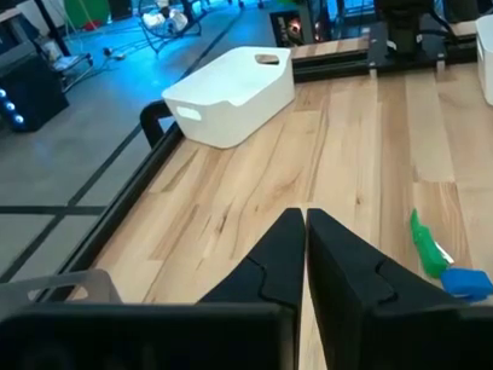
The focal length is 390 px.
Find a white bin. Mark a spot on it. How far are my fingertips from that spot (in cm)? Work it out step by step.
Where the fingertips would meet: at (306, 224), depth ≈ 11.0 cm
White bin: at (220, 115), depth ≈ 56.1 cm
Ahead = object depth - fingertip depth = 56.1 - 11.0 = 45.1 cm
Right of the fingertips ≈ -8.0 cm
Down from the fingertips ≈ -7.7 cm
Distance = √(ahead² + right² + down²) = √(45.1² + (-8.0)² + (-7.7)²) = 46.4 cm
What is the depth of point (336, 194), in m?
0.456
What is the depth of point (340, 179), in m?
0.474
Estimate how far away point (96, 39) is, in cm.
488.9
